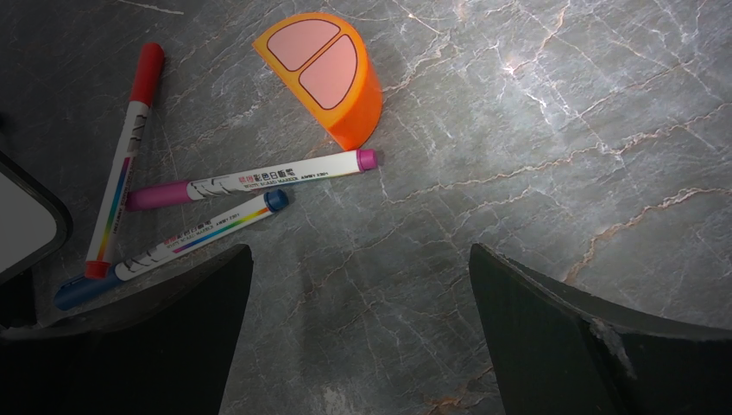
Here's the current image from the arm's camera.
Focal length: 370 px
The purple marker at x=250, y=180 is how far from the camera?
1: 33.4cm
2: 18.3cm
2
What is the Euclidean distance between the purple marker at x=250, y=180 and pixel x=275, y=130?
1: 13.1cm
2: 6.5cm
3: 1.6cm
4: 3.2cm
4
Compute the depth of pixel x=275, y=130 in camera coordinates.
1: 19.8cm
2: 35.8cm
1
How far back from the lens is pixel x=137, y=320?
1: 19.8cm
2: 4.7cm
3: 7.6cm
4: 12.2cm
3
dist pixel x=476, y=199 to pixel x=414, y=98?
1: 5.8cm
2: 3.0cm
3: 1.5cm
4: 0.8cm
1
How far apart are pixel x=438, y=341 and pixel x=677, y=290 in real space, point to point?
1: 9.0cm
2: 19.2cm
1
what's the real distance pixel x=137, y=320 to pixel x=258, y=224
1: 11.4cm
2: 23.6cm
1
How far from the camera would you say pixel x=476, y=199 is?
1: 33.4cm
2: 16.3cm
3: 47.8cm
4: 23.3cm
2
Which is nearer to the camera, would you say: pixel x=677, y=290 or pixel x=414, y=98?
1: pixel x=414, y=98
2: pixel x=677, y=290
2
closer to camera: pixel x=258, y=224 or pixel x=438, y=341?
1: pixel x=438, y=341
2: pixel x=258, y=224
1
